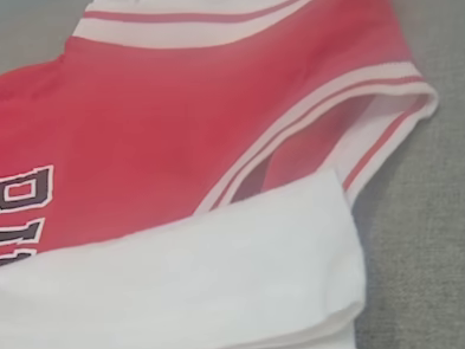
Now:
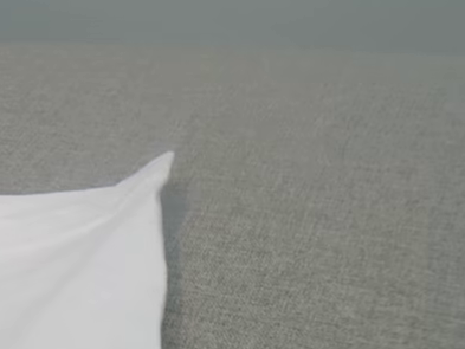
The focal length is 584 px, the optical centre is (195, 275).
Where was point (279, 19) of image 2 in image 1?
out of view
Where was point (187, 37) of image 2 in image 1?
out of view
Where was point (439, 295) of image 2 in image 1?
out of view
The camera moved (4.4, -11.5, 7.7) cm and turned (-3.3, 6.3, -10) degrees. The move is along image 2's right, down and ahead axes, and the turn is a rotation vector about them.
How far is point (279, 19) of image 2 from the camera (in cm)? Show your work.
Same point in image 1: out of view, so can't triangulate
Depth by eye ≈ 49.8 cm
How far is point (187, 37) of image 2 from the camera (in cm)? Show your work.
Same point in image 1: out of view, so can't triangulate
Depth by eye ≈ 54.3 cm
